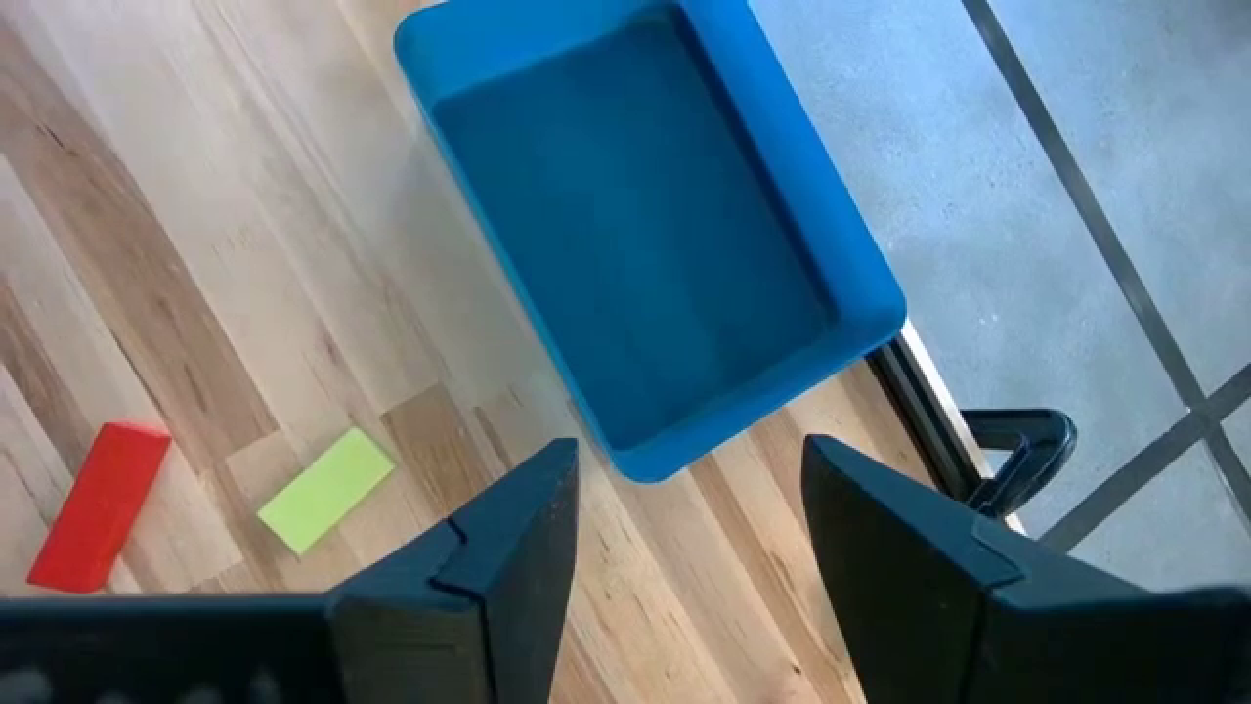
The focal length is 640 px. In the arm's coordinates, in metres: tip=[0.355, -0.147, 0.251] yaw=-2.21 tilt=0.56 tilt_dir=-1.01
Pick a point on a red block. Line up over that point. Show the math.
Red block: pixel (92, 525)
Spot straight below the gripper: (553, 456)
Offset right in the picture ≈ -0.216 m
Offset up in the picture ≈ -0.032 m
Picture right, in the arm's axes = (cos(yaw), sin(yaw)) = (cos(-2.21), sin(-2.21)) = (-0.597, -0.803)
Picture up, in the arm's axes = (-sin(yaw), cos(yaw)) = (0.803, -0.597)
Move = offset right · picture right + offset up · picture up = -0.216 · (-0.597, -0.803) + (-0.032) · (0.803, -0.597) = (0.103, 0.193) m
Target = tip + move = (0.355, -0.147) + (0.103, 0.193) = (0.458, 0.046) m
Length of the move = √(0.103² + 0.193²) = 0.219 m
Lined up before moving (within 0.02 m)? 0.219 ≥ 0.02, so no
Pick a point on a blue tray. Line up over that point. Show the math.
Blue tray: pixel (661, 204)
Spot straight below the gripper: (553, 456)
Offset right in the picture ≈ 0.063 m
Offset up in the picture ≈ 0.155 m
Picture right, in the arm's axes = (cos(yaw), sin(yaw)) = (cos(-2.21), sin(-2.21)) = (-0.597, -0.803)
Picture up, in the arm's axes = (-sin(yaw), cos(yaw)) = (0.803, -0.597)
Move = offset right · picture right + offset up · picture up = 0.063 · (-0.597, -0.803) + 0.155 · (0.803, -0.597) = (0.087, -0.143) m
Target = tip + move = (0.355, -0.147) + (0.087, -0.143) = (0.442, -0.290) m
Length of the move = √(0.087² + (-0.143)²) = 0.167 m
Lined up before moving (within 0.02 m)? 0.167 ≥ 0.02, so no
